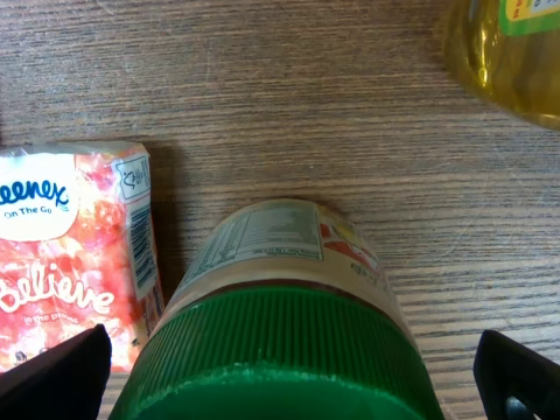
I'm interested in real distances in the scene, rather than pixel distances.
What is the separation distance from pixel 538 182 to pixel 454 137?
0.035 m

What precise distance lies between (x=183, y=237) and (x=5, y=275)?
0.055 metres

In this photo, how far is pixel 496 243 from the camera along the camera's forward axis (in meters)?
0.135

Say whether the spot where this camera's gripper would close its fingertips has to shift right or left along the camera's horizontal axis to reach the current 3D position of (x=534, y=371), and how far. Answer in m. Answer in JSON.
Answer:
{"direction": "right", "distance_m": 0.046}

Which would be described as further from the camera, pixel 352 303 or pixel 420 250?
pixel 420 250

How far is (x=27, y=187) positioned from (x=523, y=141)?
155 millimetres

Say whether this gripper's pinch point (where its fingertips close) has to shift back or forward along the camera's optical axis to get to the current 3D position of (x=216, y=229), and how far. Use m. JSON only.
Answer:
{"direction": "forward", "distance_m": 0.033}

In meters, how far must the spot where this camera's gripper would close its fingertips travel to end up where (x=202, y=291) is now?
0.031

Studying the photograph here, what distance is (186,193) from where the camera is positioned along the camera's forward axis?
5.26 inches

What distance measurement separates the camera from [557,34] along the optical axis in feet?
0.216

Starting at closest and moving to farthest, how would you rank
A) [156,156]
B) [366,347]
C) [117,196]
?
[366,347], [117,196], [156,156]

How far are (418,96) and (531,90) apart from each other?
45 millimetres

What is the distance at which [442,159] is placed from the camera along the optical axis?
0.126 m

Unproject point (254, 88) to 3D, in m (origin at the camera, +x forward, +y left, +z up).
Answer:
(0.121, 0.008, 0.039)

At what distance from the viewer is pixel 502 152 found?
12.4 centimetres

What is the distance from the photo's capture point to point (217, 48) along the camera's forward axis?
0.118 metres

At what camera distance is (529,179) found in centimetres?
12.6

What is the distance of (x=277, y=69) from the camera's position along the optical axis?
0.119 m

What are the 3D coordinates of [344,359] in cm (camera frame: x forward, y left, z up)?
(5.8, -1.0, -2.3)

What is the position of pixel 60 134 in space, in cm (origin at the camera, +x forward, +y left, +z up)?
(12.9, 7.4, 2.5)

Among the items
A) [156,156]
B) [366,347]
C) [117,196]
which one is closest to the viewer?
[366,347]

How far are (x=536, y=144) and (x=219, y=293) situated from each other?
0.377 ft

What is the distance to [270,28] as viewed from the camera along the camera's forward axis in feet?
0.377

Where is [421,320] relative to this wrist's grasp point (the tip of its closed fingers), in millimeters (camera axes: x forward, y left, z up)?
(52, -53, -9)

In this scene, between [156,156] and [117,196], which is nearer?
[117,196]

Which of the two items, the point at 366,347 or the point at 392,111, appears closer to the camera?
the point at 366,347

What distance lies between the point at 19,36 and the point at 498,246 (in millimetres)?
175
